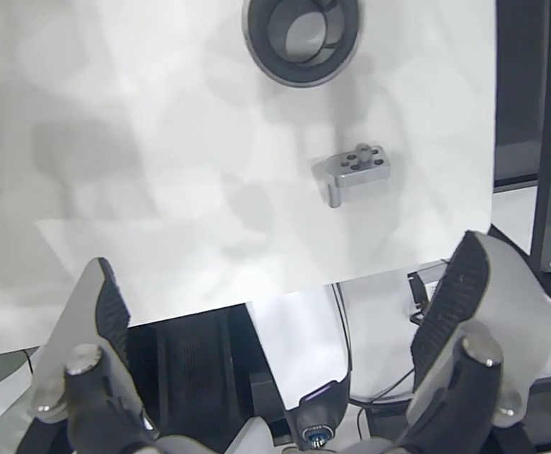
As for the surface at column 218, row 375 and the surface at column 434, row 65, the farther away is the surface at column 218, row 375.
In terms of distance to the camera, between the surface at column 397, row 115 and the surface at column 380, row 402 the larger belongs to the surface at column 380, row 402.
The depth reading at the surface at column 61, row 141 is 9.5 inches.
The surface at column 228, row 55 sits 8.4 inches from the camera.
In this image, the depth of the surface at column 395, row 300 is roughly 39.0 inches.
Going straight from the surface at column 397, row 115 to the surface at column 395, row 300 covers 33.9 inches.
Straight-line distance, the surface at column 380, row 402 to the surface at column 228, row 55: 49.7 inches.
